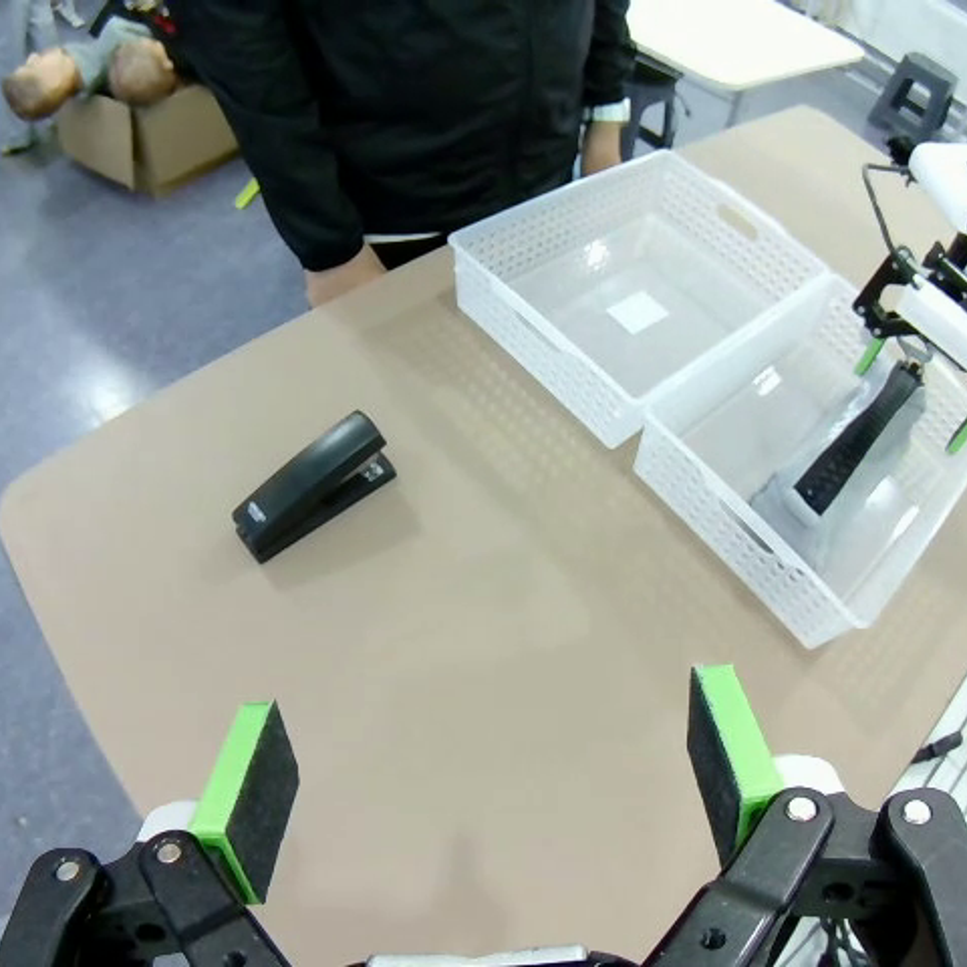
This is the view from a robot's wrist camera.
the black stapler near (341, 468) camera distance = 47.8 cm.
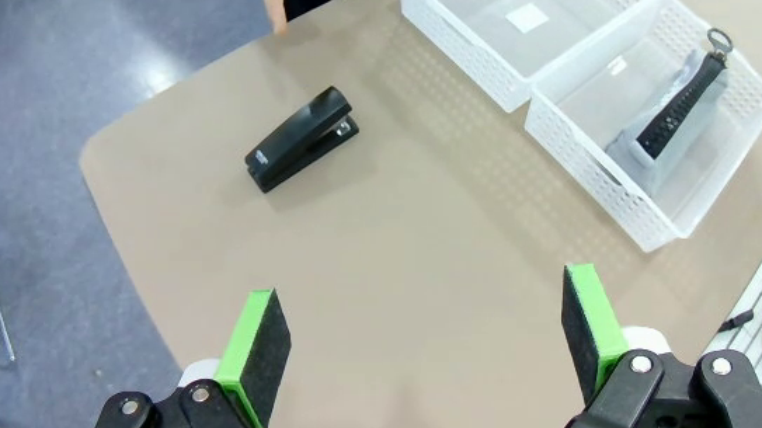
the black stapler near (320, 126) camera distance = 47.9 cm.
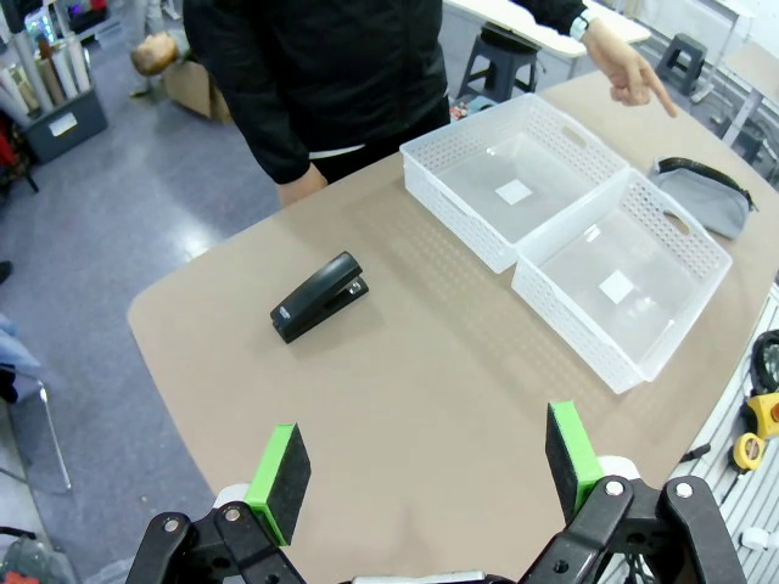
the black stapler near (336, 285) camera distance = 48.0 cm.
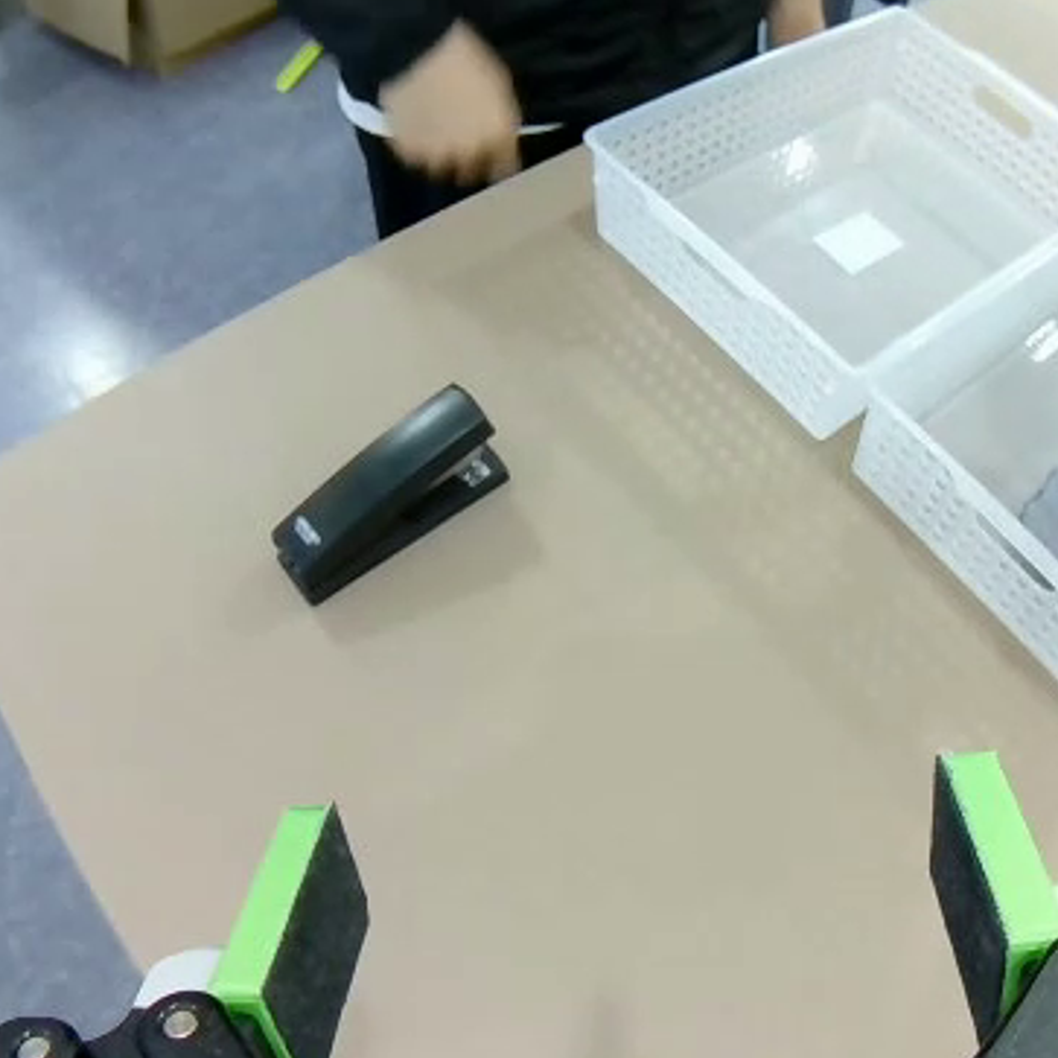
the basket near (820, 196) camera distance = 65.6 cm.
